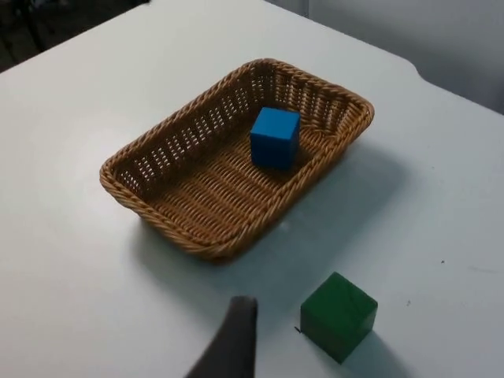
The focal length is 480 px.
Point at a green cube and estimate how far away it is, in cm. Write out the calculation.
Position in the image: (338, 316)
Endpoints: (315, 343), (360, 288)
Size in pixels = sqrt((360 - 315)^2 + (343 - 288)^2) = 71 px
Physical size: about 6.7 cm
Distance from the camera = focal length * physical size / size in pixels = 480 * 6.7 / 71 = 45.3 cm
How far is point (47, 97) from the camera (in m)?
0.734
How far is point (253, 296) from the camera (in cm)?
48.9
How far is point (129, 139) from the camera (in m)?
0.659
